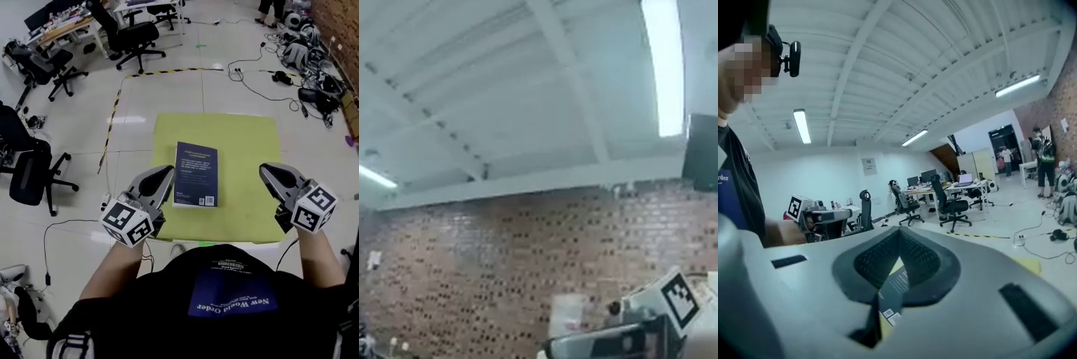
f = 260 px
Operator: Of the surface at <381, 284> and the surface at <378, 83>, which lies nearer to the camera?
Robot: The surface at <378, 83>
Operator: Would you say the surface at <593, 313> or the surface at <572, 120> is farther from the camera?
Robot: The surface at <572, 120>
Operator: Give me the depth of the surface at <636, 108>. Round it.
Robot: 2.6m
